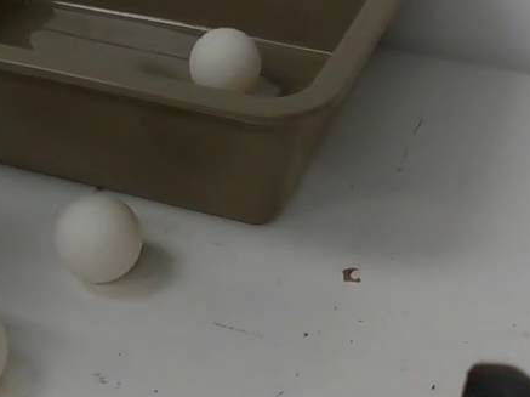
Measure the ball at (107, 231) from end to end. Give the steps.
Real size: about 3.9 cm
Opposite edges: (64, 264), (133, 212)
Apparent size = sqrt((133 - 64)^2 + (264 - 212)^2) = 86 px
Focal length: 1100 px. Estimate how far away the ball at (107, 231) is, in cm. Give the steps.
Depth = focal length * real size / apparent size = 1100 * 3.9 / 86 = 49.9 cm
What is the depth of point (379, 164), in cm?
58.8
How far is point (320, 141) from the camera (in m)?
0.580
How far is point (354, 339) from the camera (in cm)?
48.5
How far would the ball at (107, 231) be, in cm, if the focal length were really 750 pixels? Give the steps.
Depth = focal length * real size / apparent size = 750 * 3.9 / 86 = 34.0 cm
